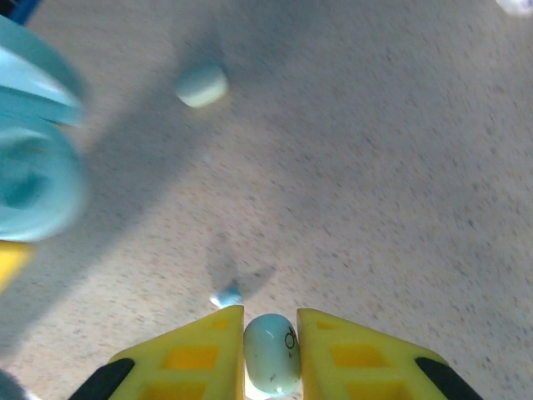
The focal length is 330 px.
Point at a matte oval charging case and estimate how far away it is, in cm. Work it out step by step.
Position in the image: (43, 178)
Edges: (44, 43), (44, 238)
Span in pixels = 238 - 43 = 195 px
Actual span ~ 5.9 cm
Distance = focal length * actual span / span in pixels = 330 * 5.9 / 195 = 10.0 cm
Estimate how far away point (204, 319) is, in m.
0.081
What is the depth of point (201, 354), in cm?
7.1
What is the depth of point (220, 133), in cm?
35.9
